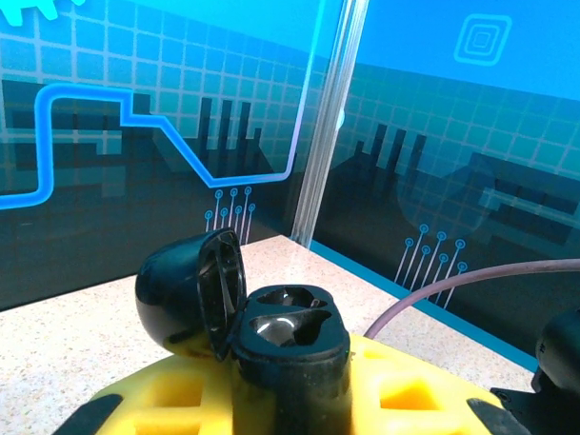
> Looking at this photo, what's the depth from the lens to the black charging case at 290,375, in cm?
5.3
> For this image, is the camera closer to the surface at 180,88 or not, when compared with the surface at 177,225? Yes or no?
yes
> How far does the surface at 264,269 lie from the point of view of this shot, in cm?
71.6
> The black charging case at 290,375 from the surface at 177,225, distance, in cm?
62.8
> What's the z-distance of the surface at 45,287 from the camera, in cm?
51.4
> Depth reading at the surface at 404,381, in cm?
6.7
